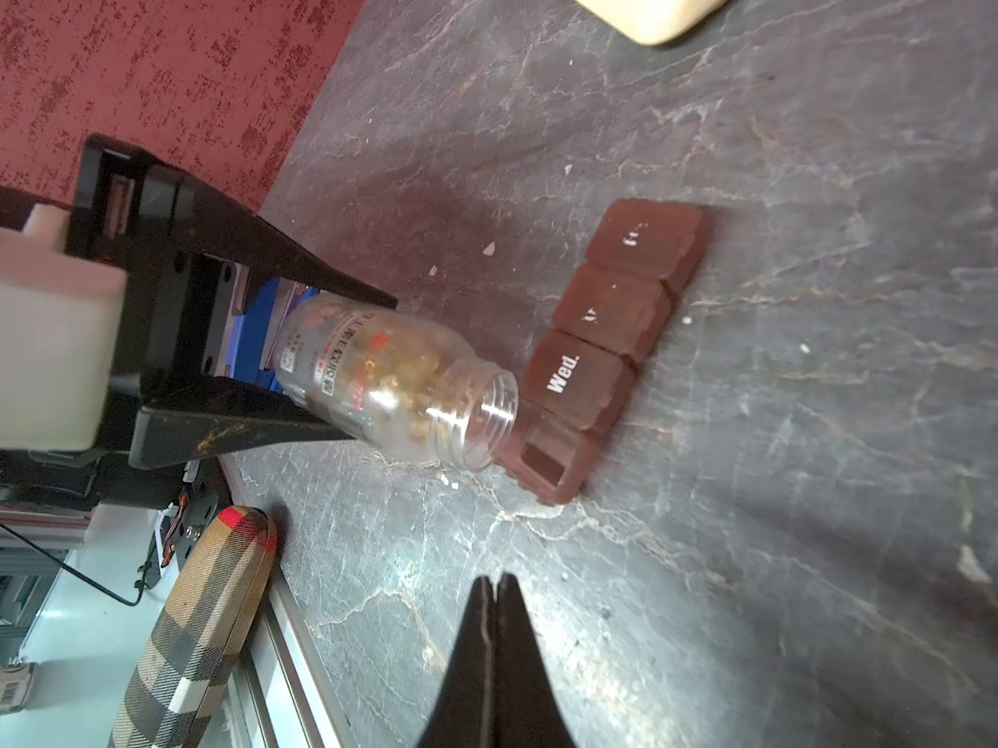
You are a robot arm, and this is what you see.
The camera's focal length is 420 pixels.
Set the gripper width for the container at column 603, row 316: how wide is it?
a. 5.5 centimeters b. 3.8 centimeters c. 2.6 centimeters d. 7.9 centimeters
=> b
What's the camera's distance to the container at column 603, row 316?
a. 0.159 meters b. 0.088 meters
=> a
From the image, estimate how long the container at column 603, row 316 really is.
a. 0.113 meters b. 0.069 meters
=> a
